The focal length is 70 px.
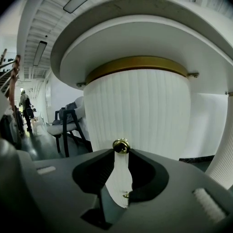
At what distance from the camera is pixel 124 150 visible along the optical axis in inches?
4.13

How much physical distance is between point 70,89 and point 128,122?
134.5cm

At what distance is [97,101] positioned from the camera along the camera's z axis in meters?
0.118

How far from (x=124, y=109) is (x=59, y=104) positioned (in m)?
1.918

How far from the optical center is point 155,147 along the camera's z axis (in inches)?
4.12

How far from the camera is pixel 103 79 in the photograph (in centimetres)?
10.6

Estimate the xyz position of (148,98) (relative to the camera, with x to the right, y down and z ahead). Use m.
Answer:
(0.048, -0.027, 0.093)

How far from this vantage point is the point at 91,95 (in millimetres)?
122

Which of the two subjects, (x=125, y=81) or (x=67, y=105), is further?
(x=67, y=105)

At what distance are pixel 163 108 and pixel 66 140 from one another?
2.641 feet

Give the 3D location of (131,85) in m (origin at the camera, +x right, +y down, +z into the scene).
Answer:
(0.021, -0.046, 0.095)

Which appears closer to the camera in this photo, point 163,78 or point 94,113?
point 163,78

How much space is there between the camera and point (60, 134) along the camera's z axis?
1.859ft

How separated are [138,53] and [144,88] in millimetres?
57

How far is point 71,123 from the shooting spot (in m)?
0.843

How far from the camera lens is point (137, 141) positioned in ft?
0.356
